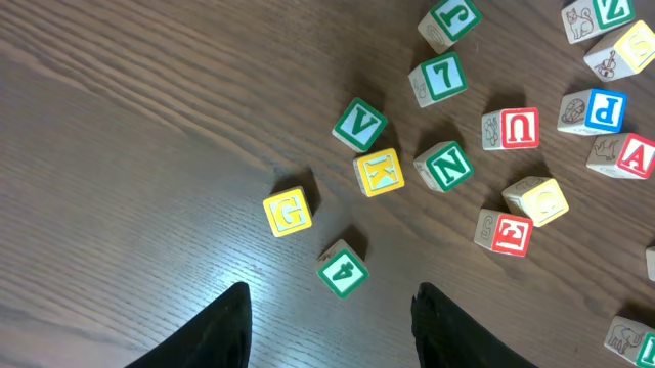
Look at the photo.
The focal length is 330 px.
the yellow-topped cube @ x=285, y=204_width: 1.2 inches
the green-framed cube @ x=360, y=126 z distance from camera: 9.7 inches
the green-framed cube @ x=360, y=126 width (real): 1.2 inches
